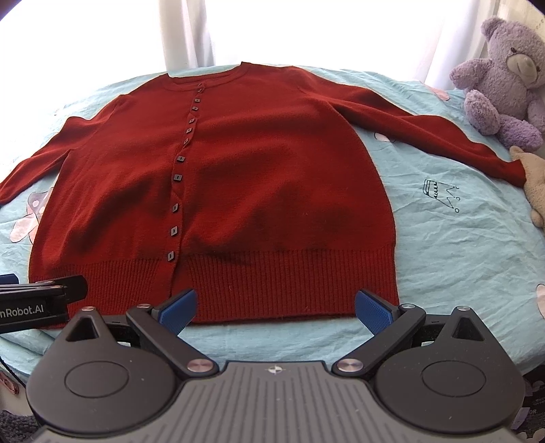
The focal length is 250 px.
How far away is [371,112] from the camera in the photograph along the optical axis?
338 mm

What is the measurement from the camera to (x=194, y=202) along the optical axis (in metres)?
0.247

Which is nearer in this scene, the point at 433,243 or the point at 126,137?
the point at 433,243

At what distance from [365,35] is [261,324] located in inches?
27.03

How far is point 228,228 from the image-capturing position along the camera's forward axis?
0.229 metres

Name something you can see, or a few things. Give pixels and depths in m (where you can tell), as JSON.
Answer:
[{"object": "beige soft toy", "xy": [535, 180]}, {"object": "bed", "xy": [459, 238], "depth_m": 0.241}, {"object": "purple teddy bear", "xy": [503, 81]}]

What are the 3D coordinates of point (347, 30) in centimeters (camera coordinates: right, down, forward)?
(18.3, -51.3, 46.7)

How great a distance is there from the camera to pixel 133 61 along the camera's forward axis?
0.452m

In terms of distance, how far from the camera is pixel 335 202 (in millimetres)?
253

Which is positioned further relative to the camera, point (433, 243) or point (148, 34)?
point (148, 34)

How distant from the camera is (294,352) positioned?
0.629 ft

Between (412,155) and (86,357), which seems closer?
(86,357)

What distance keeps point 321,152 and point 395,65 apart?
1.717ft

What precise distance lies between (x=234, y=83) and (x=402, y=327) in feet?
1.510

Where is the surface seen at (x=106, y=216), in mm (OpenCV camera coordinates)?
(-187, -20, 236)

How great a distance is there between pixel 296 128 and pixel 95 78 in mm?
588

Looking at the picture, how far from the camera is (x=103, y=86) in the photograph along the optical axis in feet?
1.503

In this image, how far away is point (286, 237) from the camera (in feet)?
0.756
